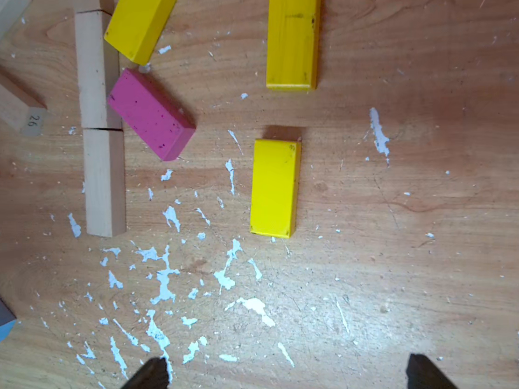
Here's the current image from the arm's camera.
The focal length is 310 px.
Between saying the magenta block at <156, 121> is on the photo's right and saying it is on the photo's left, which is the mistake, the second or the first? the first
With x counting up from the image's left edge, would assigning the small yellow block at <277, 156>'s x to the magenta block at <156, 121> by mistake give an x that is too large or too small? too large
